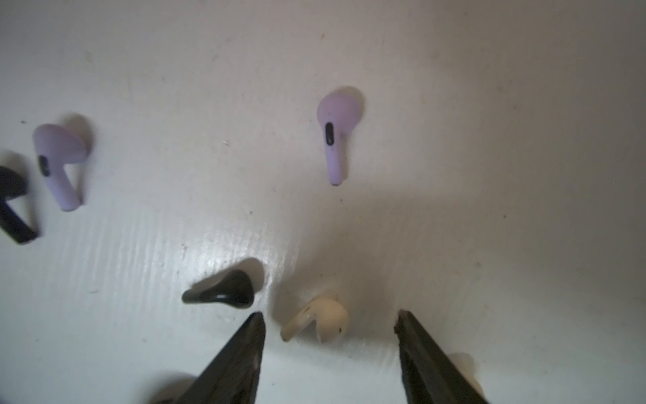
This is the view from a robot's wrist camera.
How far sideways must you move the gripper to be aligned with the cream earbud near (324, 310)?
left 0.2 centimeters

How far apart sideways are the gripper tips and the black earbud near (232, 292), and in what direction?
left 4.0 centimeters

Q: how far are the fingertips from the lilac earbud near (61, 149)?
approximately 12.2 centimeters

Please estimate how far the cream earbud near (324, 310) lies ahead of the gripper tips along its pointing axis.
approximately 0.9 centimeters

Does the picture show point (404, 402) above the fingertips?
no

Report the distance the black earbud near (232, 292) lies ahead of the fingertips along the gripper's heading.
approximately 0.5 centimeters

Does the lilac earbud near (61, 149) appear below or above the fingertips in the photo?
above

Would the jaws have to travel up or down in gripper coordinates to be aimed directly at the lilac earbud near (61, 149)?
up

